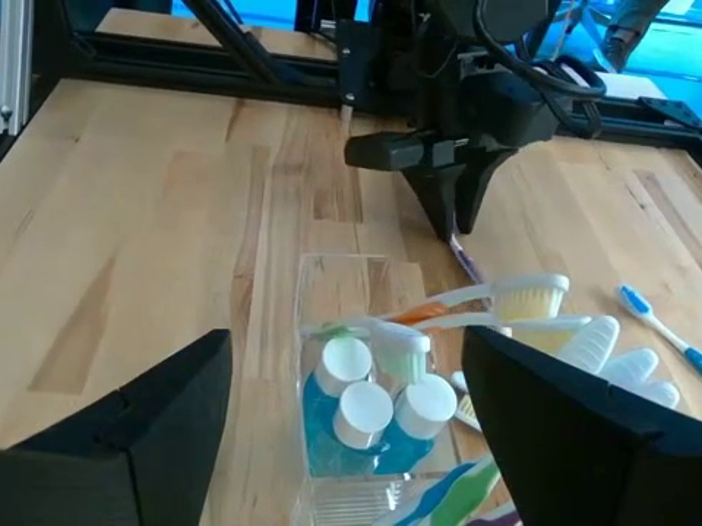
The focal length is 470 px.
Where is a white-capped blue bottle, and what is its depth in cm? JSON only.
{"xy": [426, 402], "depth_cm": 20.1}
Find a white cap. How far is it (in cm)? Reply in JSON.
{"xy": [364, 411], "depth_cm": 19.5}
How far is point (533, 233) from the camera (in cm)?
42.7
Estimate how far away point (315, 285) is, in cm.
35.8
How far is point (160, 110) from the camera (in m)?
0.477
